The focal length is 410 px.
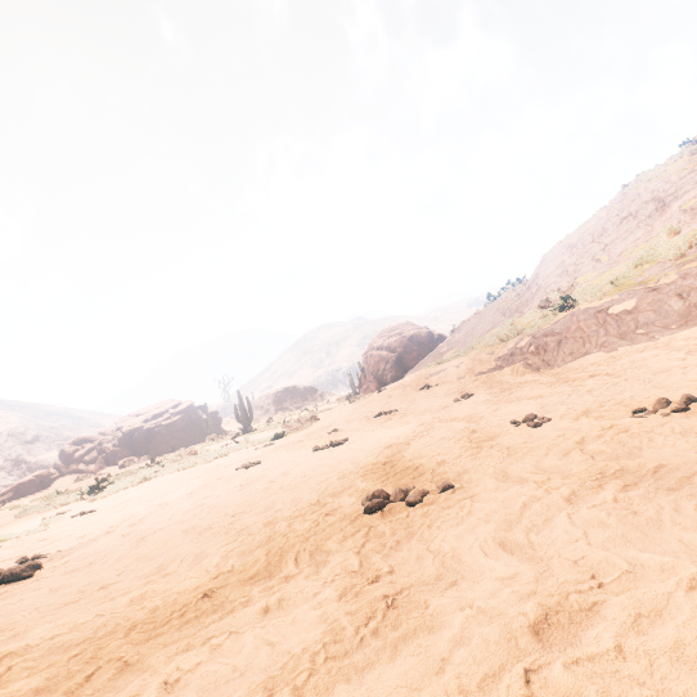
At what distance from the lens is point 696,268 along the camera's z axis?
9.05m

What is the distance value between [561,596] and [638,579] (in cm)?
33

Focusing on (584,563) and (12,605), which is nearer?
(584,563)

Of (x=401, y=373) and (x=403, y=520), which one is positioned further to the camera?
(x=401, y=373)

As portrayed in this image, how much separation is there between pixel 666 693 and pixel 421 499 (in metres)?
2.32

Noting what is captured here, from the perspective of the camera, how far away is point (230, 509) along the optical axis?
206 inches

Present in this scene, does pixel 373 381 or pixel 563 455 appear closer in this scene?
pixel 563 455

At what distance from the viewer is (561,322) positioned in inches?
418

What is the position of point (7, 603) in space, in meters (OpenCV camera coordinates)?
(-2.89, 2.16, 3.40)

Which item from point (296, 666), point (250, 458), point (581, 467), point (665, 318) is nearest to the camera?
point (296, 666)

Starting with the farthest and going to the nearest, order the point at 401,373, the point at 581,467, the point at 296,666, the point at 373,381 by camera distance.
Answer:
the point at 373,381 > the point at 401,373 > the point at 581,467 > the point at 296,666

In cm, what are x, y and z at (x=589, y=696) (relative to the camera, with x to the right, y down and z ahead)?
(66, 96, 118)

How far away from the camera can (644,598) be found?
5.15 feet

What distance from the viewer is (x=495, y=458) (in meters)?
4.16

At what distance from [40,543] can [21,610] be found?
4.52 m

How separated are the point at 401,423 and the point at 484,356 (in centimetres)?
481

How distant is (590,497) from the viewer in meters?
2.72

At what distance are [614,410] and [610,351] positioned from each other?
496 centimetres

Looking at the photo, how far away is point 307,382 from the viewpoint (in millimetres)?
77369

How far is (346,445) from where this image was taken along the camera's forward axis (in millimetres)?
7914

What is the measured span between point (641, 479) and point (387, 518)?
177cm

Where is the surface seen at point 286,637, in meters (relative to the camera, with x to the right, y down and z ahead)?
(-0.29, 1.34, 1.93)

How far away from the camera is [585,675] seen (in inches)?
49.6
